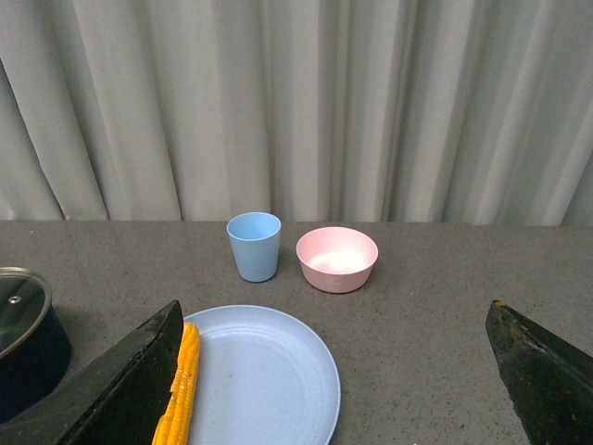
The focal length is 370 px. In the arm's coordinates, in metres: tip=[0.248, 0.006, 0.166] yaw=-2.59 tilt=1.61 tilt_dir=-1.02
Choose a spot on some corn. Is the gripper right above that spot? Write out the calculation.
Corn: pixel (171, 431)
Going straight down, the gripper lands: below the picture
Offset right in the picture: about -0.121 m
Offset up in the picture: about 0.116 m
Picture right, in the arm's axes = (cos(yaw), sin(yaw)) = (cos(-2.59), sin(-2.59)) = (-0.852, -0.524)
Picture up, in the arm's axes = (-sin(yaw), cos(yaw)) = (0.524, -0.852)
Move = offset right * picture right + offset up * picture up = -0.121 * (-0.852, -0.524) + 0.116 * (0.524, -0.852) = (0.164, -0.035) m
Goal = tip + move = (0.248, 0.006) + (0.164, -0.035) = (0.412, -0.029) m
Distance to move = sqrt(0.164^2 + (-0.035)^2) = 0.168 m
Lined up (within 0.02 m)? 0.168 >= 0.02, so no
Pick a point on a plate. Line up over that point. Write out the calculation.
Plate: pixel (269, 379)
Going straight down, the gripper lands: below the picture
Offset right in the picture: about -0.046 m
Offset up in the picture: about 0.196 m
Picture right, in the arm's axes = (cos(yaw), sin(yaw)) = (cos(-2.59), sin(-2.59)) = (-0.852, -0.524)
Picture up, in the arm's axes = (-sin(yaw), cos(yaw)) = (0.524, -0.852)
Move = offset right * picture right + offset up * picture up = -0.046 * (-0.852, -0.524) + 0.196 * (0.524, -0.852) = (0.142, -0.143) m
Goal = tip + move = (0.248, 0.006) + (0.142, -0.143) = (0.390, -0.137) m
Distance to move = sqrt(0.142^2 + (-0.143)^2) = 0.202 m
Lined up before the move (within 0.02 m)? 0.202 >= 0.02, so no
